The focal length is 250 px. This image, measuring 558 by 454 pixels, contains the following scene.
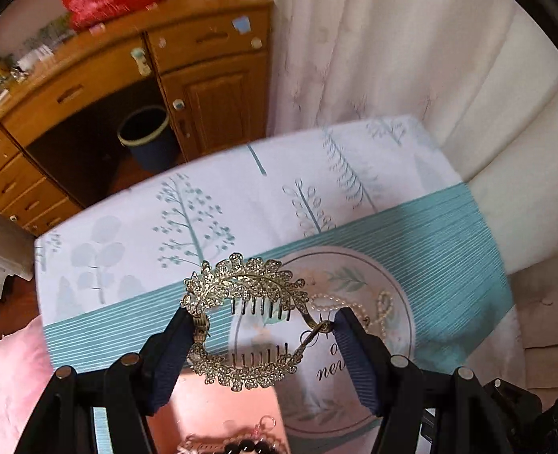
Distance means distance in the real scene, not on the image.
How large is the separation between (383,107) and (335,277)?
410 mm

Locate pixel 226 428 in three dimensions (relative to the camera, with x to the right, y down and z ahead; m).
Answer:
(-0.048, 0.195, 0.177)

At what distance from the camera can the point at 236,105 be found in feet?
2.536

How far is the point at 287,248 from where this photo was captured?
0.841ft

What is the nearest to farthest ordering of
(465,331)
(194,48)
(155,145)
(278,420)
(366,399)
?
(366,399)
(278,420)
(465,331)
(194,48)
(155,145)

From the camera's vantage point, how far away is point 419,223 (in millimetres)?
287

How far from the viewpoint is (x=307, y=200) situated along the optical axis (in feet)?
0.923

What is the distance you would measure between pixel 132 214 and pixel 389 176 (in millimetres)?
333

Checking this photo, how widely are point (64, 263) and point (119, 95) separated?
0.813 m

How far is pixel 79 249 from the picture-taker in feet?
0.753

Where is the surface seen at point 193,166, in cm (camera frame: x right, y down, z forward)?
(-10.4, -7.5, 28.4)

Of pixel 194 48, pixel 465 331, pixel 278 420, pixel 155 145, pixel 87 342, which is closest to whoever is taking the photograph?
pixel 278 420

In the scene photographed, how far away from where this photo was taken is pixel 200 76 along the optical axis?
1.989 feet

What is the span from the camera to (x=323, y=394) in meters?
0.201

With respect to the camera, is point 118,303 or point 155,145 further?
point 155,145

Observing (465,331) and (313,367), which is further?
(465,331)

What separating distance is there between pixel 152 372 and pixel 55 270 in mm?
287

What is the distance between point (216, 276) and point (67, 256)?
26.4 cm

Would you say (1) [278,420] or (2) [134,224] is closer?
(1) [278,420]

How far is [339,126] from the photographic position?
13.26 inches

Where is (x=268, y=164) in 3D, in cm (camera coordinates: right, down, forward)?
(-1.2, -7.7, 29.5)

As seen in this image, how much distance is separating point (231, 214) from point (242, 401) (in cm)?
19.6

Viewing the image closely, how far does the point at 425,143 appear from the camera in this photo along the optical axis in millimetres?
353
